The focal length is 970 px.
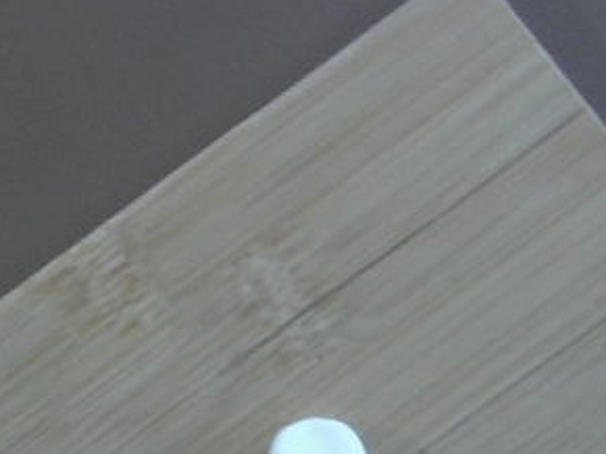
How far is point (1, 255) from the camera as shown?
18.0 cm

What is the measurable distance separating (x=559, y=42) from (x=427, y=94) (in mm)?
30

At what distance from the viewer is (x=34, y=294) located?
168mm

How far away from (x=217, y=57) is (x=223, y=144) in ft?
0.072

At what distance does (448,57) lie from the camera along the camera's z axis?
17.4 centimetres

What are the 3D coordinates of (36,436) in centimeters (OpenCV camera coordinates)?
(-4.6, 3.6, 16.4)

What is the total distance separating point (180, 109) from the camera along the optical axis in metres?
0.184

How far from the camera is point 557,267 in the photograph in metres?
0.169

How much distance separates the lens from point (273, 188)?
171 mm

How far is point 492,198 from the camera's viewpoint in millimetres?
170

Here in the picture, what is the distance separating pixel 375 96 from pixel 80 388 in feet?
0.238

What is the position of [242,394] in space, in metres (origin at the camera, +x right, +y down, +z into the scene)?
(-0.010, 0.029, 0.165)

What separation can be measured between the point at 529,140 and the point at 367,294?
0.127 ft

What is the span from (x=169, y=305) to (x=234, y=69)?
0.047 m

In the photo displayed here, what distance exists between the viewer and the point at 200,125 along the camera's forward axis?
18.3 centimetres

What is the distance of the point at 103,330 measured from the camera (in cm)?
16.7

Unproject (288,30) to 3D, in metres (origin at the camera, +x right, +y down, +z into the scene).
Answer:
(-0.003, -0.037, 0.185)
